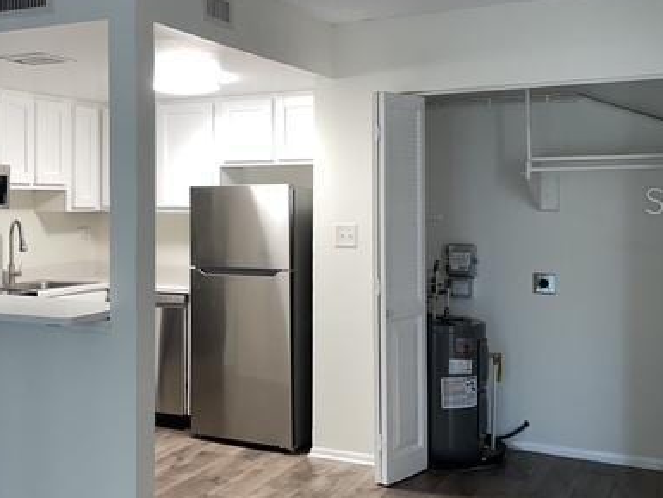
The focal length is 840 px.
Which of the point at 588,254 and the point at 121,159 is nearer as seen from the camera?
the point at 121,159

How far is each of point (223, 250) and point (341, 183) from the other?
2.77 feet

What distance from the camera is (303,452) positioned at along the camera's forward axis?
4.97m

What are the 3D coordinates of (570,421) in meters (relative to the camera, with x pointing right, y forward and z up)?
(1.36, 4.99, -0.98)

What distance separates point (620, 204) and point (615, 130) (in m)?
0.42

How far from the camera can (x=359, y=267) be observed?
469 cm

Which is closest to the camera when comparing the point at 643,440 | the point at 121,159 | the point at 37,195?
the point at 121,159

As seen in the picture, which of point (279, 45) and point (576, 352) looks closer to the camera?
point (279, 45)

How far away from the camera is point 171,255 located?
610 cm

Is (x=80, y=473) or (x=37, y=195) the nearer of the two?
(x=80, y=473)

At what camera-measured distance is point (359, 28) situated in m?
4.61

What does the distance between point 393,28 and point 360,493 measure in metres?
2.44

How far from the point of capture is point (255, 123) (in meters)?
5.25

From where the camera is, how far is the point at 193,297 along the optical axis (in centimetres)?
508

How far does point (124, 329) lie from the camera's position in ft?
10.1

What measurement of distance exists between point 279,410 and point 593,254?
199cm

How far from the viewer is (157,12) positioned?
10.2 feet

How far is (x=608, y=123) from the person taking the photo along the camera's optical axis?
4.82 m

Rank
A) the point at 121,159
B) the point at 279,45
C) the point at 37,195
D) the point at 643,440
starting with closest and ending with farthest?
1. the point at 121,159
2. the point at 279,45
3. the point at 643,440
4. the point at 37,195

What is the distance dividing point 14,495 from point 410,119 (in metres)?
2.66

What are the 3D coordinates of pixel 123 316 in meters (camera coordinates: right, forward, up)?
(-0.77, 3.06, -0.25)

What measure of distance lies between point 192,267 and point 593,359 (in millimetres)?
2378

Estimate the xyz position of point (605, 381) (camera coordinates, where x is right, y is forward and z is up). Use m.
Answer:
(1.52, 4.89, -0.74)
